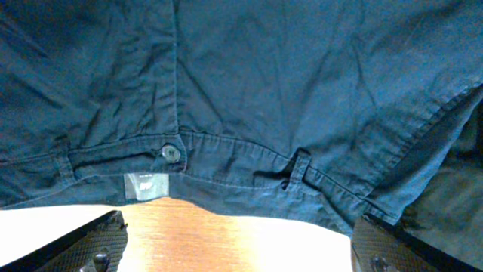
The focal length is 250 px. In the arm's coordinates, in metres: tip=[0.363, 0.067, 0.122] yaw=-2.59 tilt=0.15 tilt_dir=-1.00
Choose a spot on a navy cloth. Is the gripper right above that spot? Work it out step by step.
Navy cloth: at (311, 97)
Going straight down, the gripper lands at: (240, 135)
Offset right in the picture ≈ 0.059 m
Offset up in the picture ≈ 0.034 m
Picture right, in the arm's axes = (cos(yaw), sin(yaw)) = (cos(-2.59), sin(-2.59)) = (-0.852, -0.524)
Picture up, in the arm's axes = (-sin(yaw), cos(yaw)) = (0.524, -0.852)
Move = offset right × picture right + offset up × picture up = 0.059 × (-0.852, -0.524) + 0.034 × (0.524, -0.852) = (-0.032, -0.060) m
Goal = tip + move = (0.363, 0.067) + (-0.032, -0.060) = (0.331, 0.007) m
Distance to move = √((-0.032)² + (-0.060)²) = 0.068 m
Lined up (within 0.02 m)? 0.068 ≥ 0.02, so no
